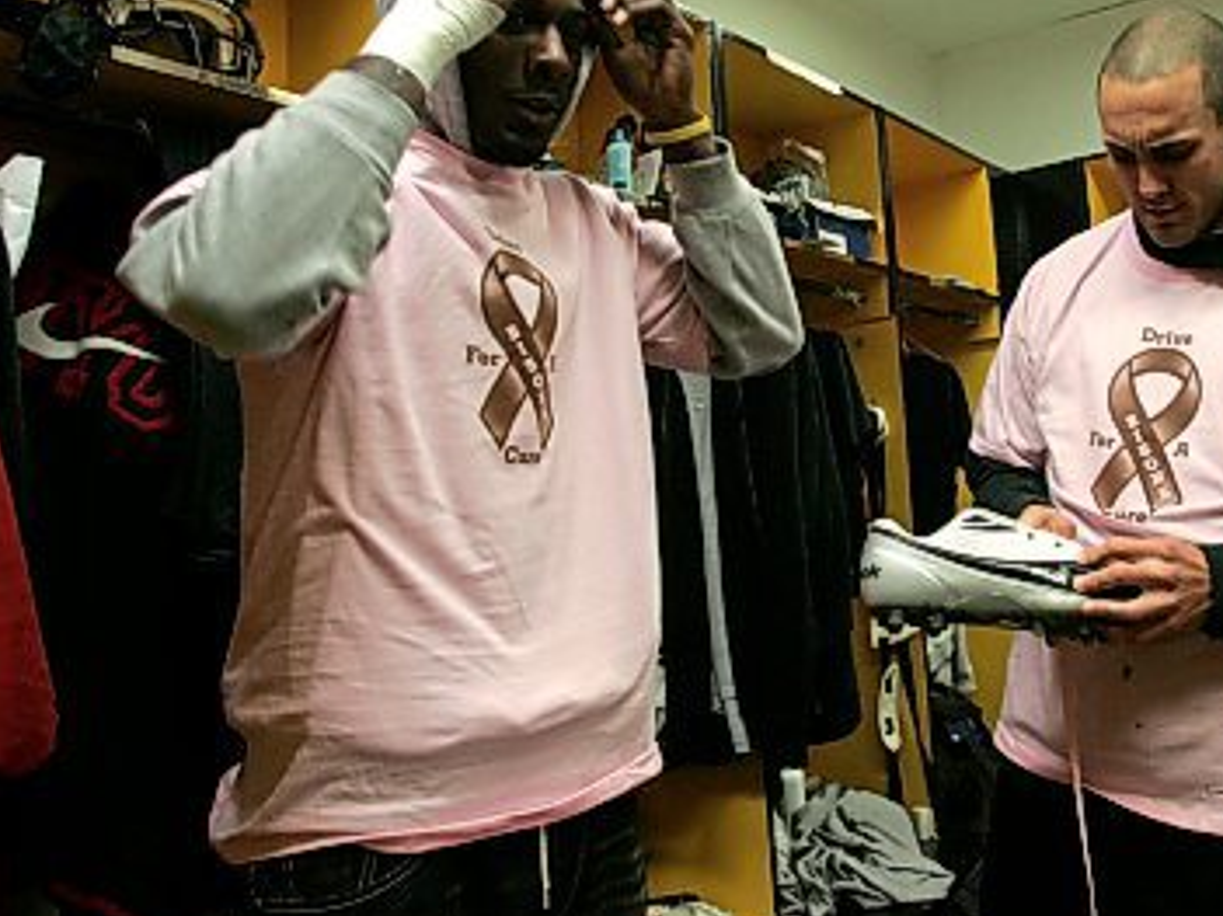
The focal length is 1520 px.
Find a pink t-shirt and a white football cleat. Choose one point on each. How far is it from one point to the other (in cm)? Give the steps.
Pink t-shirt: at (458, 524), depth ~ 139.7 cm
White football cleat: at (973, 576), depth ~ 175.4 cm
Gap across the image ~ 52.2 cm
Depth gap = 175.4 - 139.7 = 35.7 cm
Total distance = sqrt(gap across the image**2 + depth gap**2) = sqrt(52.2**2 + 35.7**2) = 63.2 cm
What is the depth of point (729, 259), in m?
1.742
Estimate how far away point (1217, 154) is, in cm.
185.3
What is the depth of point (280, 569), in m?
1.384
